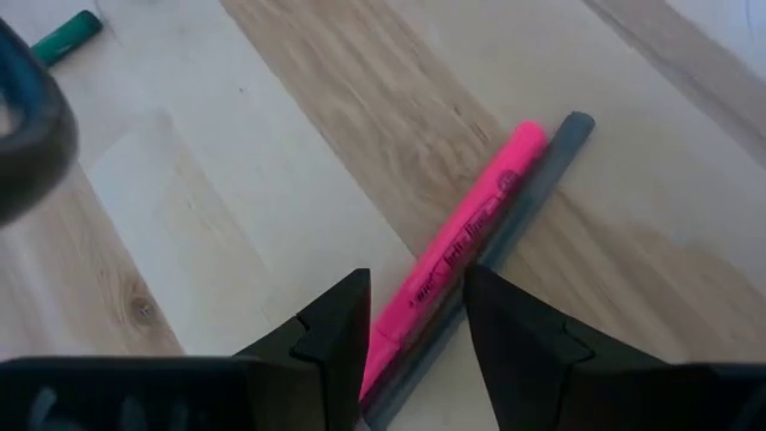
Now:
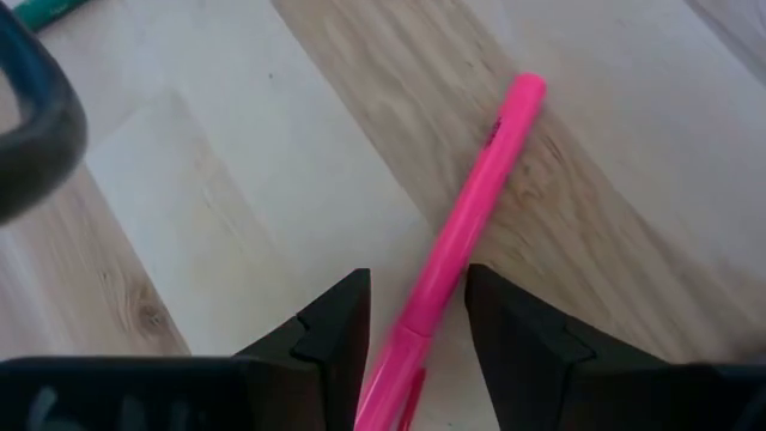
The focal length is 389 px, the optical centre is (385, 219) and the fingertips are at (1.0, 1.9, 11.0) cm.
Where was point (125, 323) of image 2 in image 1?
[119, 316]
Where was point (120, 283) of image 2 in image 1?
[115, 279]
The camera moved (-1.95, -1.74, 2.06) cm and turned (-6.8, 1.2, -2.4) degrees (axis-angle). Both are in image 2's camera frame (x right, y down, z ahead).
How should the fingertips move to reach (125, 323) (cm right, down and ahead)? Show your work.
In image 1: (119, 316)
Lens distortion: small
With the camera's turn undone = (119, 316) rotated by (6.8, -1.2, 2.4) degrees = (110, 258)
Disparity in y = 258 - 323 = -65 px
Pixels from centre = 258 - 219 = 39 px
Depth = (focal length × move down - pixels from centre × move ahead) / disparity = (389 × (-1.74) - 39 × 2.06) / (-65) = (-676.86 - 80.34) / (-65) = -757.2 / (-65) = 11.6 cm
Right of the camera ≈ -7.9 cm
Down from the camera ≈ 3.2 cm
From the fingertips = (right, down, depth) - fingertips = (-7.9, 3.2, 11.6) - (1.0, 1.9, 11.0) = (-8.9, 1.3, 0.6) cm
Between the fingers? no
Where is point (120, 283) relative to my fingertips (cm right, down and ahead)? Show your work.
In image 1: (115, 279)
Lens distortion: small
With the camera's turn undone = (115, 279) rotated by (6.8, -1.2, 2.4) degrees = (104, 221)
Disparity in y = 221 - 283 = -62 px
Pixels from centre = 221 - 219 = 2 px
Depth = (focal length × move down - pixels from centre × move ahead) / disparity = (389 × (-1.74) - 2 × 2.06) / (-62) = (-676.86 - 4.12) / (-62) = -680.98 / (-62) = 11.0 cm
Right of the camera = (x - centre x) × depth / focal length = (120 - 385) × 11.0 / 389 = -7.5 cm
Down from the camera = (y - centre y) × depth / focal length = (283 - 219) × 11.0 / 389 = 1.8 cm
From the fingertips = (right, down, depth) - fingertips = (-7.5, 1.8, 11.0) - (1.0, 1.9, 11.0) = (-8.5, -0.1, 0.0) cm
Between the fingers? no
